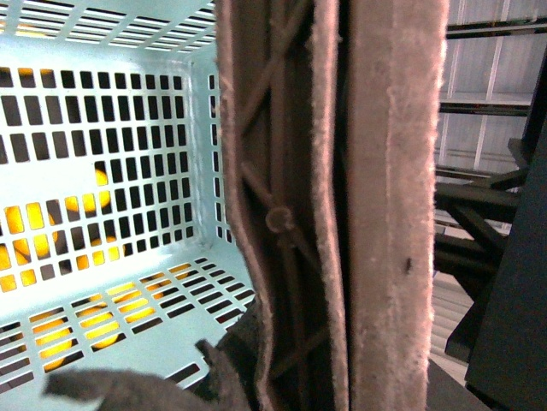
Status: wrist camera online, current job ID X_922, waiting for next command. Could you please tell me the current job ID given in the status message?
The current job ID is X_922.

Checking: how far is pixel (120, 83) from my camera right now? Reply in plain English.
It's 11.7 inches away.

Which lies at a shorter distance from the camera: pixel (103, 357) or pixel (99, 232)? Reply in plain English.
pixel (103, 357)

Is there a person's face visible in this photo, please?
No, there isn't.

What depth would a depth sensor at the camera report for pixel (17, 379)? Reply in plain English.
The depth is 8.9 inches.

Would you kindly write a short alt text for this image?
A brown ribbed part in front of a pale slotted basket with yellow objects showing through.

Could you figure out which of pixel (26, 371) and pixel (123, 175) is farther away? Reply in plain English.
Pixel (123, 175) is further.

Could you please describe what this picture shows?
A brown, ribbed piece of material stands very close to the camera in front of a pale, slotted plastic basket, with yellow objects visible through the slots and a grey ribbed surface on the right.

